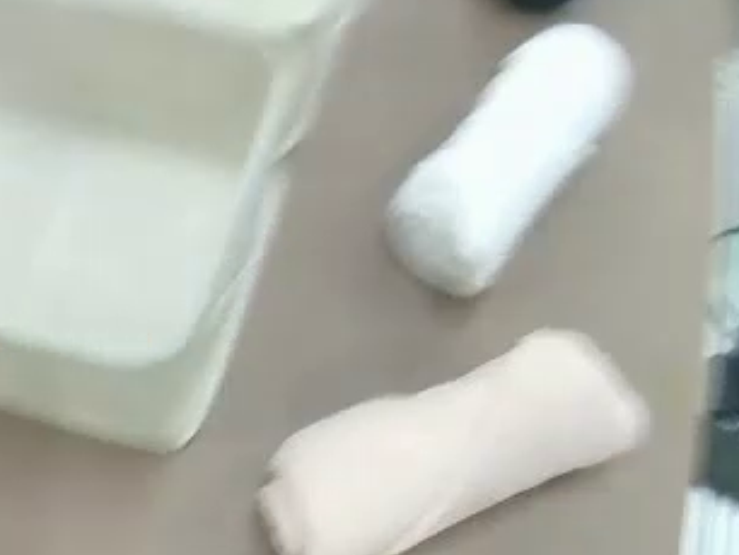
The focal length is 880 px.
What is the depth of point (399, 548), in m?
0.508
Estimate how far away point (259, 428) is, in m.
0.556
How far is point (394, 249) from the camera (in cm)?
61.3
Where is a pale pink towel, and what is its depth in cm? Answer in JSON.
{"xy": [375, 478], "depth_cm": 47.8}
